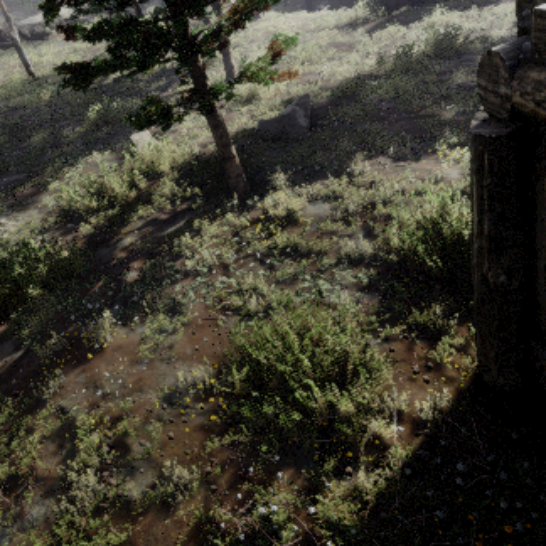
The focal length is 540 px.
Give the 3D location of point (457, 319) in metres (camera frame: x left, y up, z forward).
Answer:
(-2.11, -0.48, 6.76)

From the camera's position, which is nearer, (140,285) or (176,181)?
(140,285)

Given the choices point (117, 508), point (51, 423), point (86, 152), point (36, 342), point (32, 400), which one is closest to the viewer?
point (117, 508)

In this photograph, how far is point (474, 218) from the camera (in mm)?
4926

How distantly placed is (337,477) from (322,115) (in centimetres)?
1004

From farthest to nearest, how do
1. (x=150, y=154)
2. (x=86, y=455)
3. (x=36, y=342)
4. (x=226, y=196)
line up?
(x=150, y=154) → (x=226, y=196) → (x=36, y=342) → (x=86, y=455)

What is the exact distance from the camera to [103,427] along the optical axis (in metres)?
6.13

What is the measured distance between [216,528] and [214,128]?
650 centimetres

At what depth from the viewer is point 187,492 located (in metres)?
5.26

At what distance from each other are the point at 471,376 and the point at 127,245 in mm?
5881

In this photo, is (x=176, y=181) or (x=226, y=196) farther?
(x=176, y=181)

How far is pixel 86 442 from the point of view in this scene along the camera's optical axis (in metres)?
5.91

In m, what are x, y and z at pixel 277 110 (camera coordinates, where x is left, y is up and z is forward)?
(-0.09, 4.69, 14.99)

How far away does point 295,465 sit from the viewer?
17.7ft

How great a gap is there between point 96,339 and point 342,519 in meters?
3.93

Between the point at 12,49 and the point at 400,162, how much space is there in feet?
135

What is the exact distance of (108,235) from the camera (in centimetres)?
989

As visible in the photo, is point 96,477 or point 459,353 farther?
point 459,353

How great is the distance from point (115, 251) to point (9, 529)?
189 inches

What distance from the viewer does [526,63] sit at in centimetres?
394

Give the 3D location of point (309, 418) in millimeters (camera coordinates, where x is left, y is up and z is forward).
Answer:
(-327, -1435, 5901)

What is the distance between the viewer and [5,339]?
8.00 metres

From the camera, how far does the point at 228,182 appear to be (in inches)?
416
